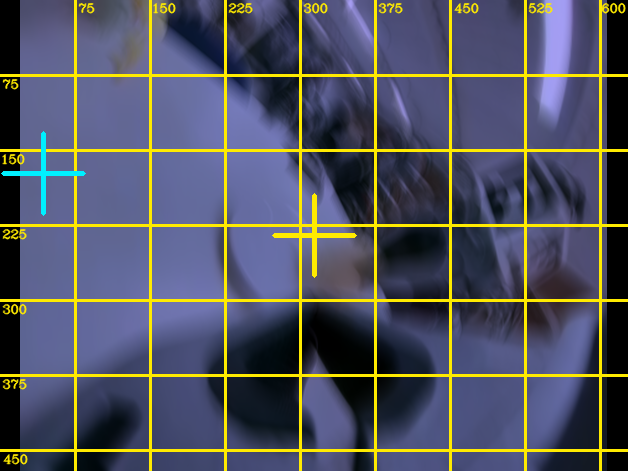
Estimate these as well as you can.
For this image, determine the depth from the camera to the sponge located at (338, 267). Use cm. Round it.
19 cm
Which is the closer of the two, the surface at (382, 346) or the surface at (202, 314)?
The surface at (382, 346)
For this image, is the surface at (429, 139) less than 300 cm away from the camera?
No
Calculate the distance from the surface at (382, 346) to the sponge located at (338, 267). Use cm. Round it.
13 cm
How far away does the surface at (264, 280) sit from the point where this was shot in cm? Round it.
14 cm
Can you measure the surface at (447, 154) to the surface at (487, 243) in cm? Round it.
464 cm
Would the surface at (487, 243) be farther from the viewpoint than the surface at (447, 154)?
No
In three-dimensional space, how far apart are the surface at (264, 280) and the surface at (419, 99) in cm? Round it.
468 cm
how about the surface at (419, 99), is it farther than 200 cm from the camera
Yes
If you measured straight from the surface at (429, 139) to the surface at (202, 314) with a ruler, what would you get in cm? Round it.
512 cm
